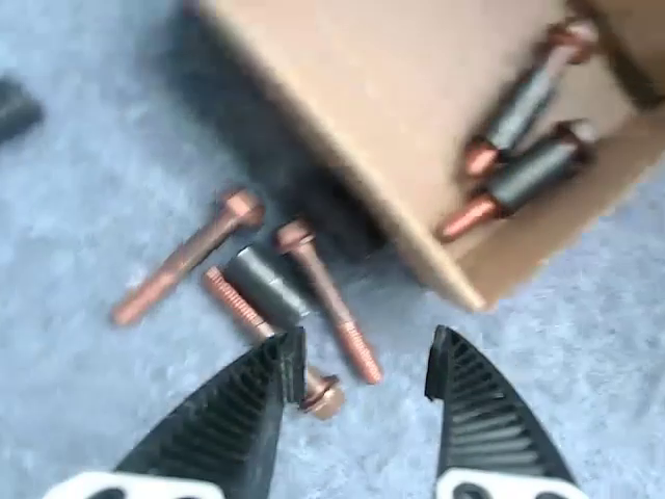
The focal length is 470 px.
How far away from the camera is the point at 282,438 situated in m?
0.20

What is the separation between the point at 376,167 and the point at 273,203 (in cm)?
4.4

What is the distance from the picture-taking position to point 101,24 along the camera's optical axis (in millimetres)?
178

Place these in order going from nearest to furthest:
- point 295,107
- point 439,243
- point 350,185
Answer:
point 295,107 → point 350,185 → point 439,243

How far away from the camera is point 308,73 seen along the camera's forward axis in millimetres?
185

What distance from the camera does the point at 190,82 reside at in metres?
0.18

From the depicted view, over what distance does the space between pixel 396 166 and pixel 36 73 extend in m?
0.14

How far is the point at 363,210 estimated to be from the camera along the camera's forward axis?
0.18 m

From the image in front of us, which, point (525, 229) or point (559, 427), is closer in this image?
point (525, 229)

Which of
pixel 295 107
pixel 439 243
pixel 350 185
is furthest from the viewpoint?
pixel 439 243

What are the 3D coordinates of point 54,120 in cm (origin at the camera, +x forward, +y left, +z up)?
(17.8, 11.0, 4.9)

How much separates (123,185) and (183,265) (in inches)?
1.57

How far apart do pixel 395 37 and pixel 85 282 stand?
15.5 cm

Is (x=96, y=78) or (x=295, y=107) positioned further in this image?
(x=96, y=78)

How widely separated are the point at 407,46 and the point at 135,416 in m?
0.18

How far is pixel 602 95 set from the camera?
199 mm

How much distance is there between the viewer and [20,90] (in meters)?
0.16

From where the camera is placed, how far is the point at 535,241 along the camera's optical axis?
0.16m

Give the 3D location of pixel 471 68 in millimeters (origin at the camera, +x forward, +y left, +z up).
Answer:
(192, -52, 74)

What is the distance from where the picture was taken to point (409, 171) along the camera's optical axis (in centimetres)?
19.1

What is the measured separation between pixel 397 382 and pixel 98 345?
121 millimetres

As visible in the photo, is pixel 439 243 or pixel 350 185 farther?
pixel 439 243

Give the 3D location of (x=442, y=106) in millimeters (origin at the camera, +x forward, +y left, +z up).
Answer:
(192, -40, 59)
